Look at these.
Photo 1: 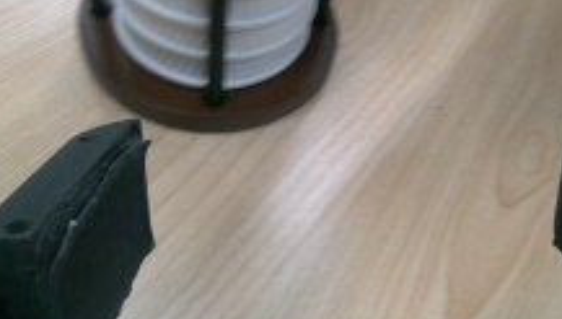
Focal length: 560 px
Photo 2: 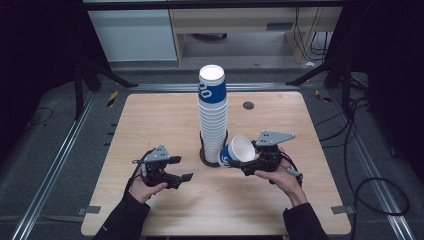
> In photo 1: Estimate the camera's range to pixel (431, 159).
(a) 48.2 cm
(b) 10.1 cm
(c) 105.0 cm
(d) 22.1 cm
d
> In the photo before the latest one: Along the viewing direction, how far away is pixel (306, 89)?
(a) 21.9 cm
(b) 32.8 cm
a
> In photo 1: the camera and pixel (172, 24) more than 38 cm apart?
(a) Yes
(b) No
b
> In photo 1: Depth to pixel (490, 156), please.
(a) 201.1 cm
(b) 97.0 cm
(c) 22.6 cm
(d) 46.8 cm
c
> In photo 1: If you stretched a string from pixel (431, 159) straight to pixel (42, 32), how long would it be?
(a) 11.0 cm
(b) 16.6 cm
b
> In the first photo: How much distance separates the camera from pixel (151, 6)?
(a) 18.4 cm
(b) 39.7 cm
a
